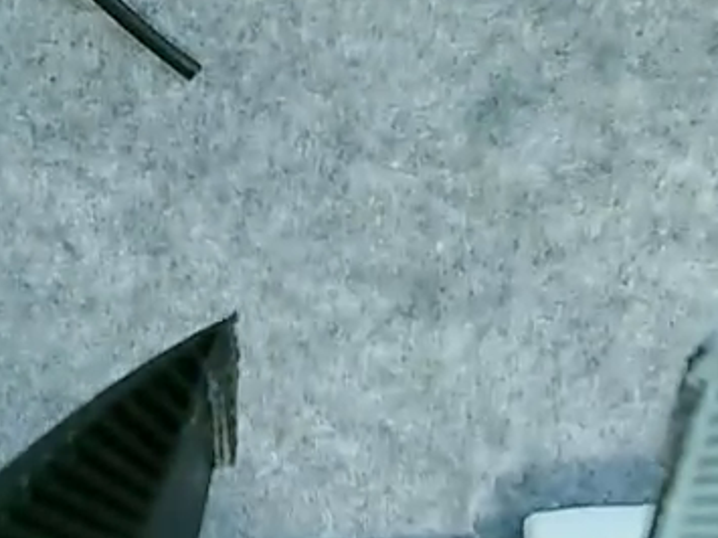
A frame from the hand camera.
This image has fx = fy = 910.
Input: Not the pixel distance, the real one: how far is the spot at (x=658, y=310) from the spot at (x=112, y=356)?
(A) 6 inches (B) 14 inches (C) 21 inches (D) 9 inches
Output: A
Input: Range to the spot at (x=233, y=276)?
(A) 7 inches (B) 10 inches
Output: B
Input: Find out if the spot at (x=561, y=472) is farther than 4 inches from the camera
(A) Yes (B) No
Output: A
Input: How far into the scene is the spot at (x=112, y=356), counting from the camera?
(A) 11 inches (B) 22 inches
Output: A
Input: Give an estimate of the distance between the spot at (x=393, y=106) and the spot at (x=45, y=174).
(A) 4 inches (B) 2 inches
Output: A
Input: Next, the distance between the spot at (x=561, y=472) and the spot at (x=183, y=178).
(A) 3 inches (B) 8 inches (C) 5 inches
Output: C
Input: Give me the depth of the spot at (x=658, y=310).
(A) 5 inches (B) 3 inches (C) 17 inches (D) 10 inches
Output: D
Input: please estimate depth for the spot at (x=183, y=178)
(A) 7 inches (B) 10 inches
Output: B
